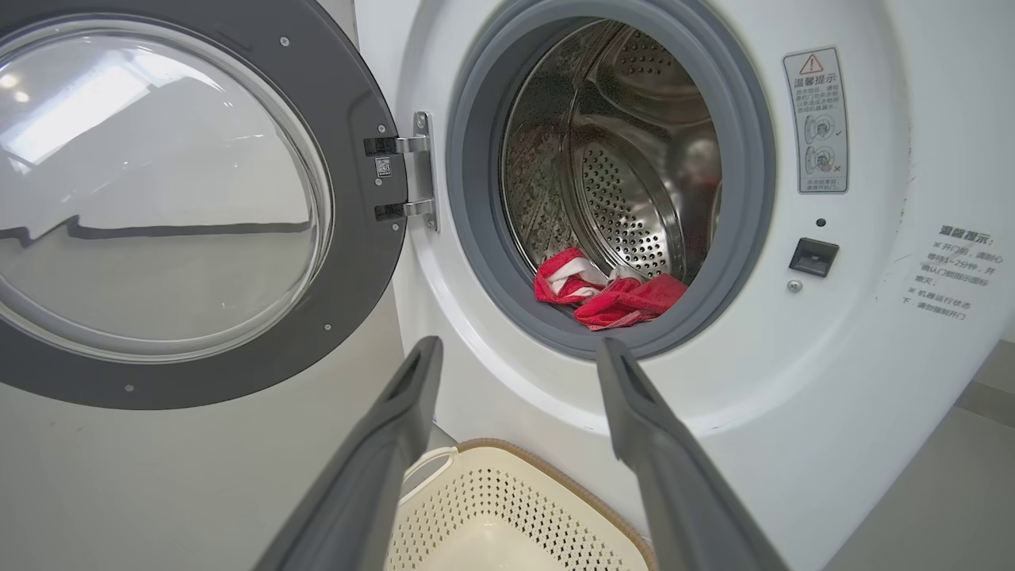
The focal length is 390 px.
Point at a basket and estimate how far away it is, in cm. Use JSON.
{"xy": [498, 514], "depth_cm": 58.6}
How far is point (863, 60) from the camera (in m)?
0.200
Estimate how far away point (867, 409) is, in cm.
24.5
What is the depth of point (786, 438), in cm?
28.9
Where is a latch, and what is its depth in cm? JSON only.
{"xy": [389, 145], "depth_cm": 45.2}
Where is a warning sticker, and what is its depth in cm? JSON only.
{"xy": [812, 66], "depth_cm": 21.8}
